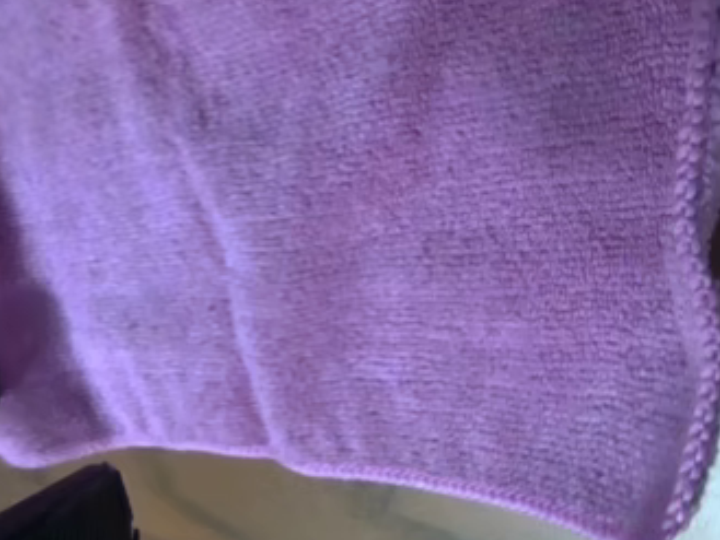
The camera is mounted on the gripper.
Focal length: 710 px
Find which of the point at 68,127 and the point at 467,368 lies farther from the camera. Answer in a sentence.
Of the two, the point at 68,127 and the point at 467,368, the farther is the point at 68,127.
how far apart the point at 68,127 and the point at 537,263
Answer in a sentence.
distance from the point at 68,127 to the point at 537,263 is roughly 6.0 inches
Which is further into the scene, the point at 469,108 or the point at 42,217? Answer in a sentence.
Of the point at 469,108 and the point at 42,217, the one with the larger depth is the point at 42,217.
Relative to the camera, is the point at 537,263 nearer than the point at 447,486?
Yes
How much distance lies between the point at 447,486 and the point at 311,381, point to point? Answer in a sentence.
distance from the point at 447,486 to the point at 311,381 is roughly 1.8 inches
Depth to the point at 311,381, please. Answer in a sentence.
The camera is separated from the point at 311,381 by 7.6 inches.
